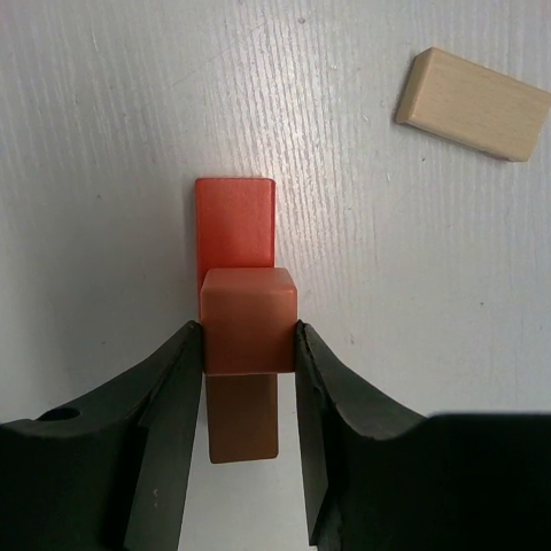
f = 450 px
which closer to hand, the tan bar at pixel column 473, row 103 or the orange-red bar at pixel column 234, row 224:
orange-red bar
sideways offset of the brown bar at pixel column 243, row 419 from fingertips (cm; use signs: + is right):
-0.4
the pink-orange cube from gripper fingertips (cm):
0.8
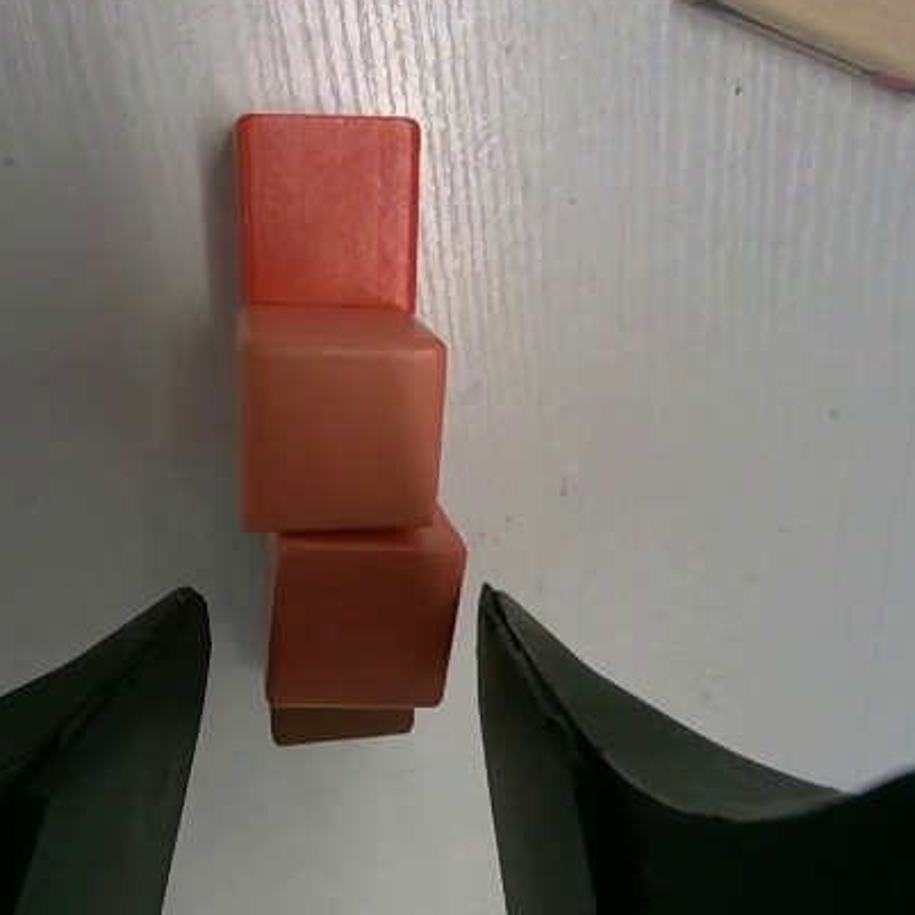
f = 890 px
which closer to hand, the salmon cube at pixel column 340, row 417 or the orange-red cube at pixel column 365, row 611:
orange-red cube
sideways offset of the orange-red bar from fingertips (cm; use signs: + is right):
-0.2
